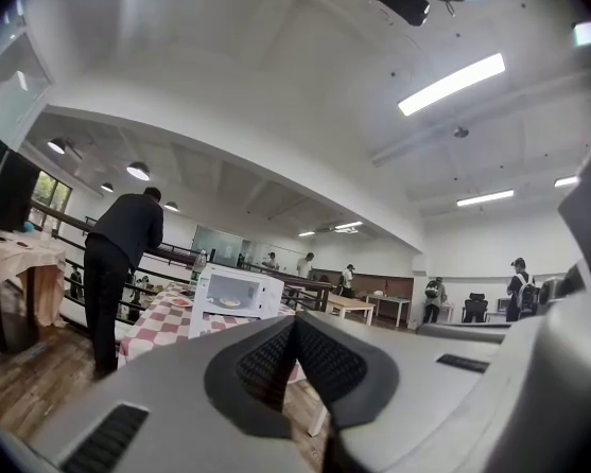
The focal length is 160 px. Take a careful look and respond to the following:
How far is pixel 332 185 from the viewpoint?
2.063 metres

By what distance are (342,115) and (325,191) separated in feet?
4.143

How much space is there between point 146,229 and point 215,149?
98.7cm

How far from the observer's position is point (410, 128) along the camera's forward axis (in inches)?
71.63

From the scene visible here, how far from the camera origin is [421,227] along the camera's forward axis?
3574 millimetres

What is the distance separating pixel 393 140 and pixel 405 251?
3.254m

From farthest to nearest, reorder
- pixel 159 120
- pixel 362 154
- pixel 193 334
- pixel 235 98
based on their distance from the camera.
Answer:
pixel 362 154, pixel 235 98, pixel 159 120, pixel 193 334

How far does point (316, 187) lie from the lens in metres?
1.915

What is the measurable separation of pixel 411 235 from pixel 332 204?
2.336 m

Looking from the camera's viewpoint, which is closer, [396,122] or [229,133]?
[229,133]

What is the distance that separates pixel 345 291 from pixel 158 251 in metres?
4.871

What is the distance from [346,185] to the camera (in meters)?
2.206

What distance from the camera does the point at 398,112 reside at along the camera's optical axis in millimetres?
1662

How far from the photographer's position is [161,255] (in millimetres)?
1025

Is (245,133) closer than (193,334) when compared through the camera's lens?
No

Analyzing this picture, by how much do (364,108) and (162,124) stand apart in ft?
8.083

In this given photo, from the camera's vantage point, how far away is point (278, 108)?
173.7cm

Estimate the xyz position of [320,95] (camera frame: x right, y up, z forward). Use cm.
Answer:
(36.6, 193.2, 176.8)

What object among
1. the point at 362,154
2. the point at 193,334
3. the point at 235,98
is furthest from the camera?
the point at 362,154

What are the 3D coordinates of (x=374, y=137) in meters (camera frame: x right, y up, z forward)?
(1.277, 1.598, 2.206)

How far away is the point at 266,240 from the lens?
516.8 centimetres

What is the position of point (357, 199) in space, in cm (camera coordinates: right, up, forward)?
(91.7, 54.4, 227.7)

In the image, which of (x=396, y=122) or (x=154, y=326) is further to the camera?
(x=396, y=122)
